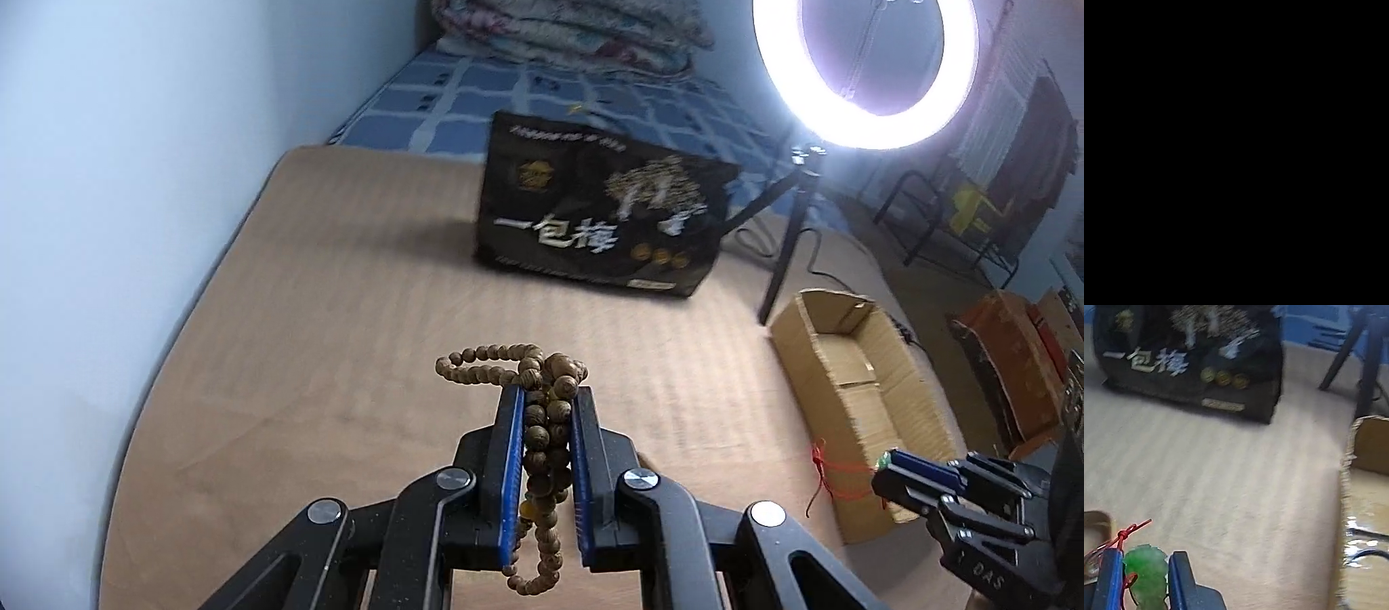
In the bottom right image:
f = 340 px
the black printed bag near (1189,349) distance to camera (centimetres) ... 36.4
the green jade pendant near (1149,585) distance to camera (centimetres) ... 10.8
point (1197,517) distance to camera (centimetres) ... 29.0
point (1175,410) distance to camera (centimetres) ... 39.6
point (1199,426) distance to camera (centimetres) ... 37.7
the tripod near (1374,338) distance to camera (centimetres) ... 30.8
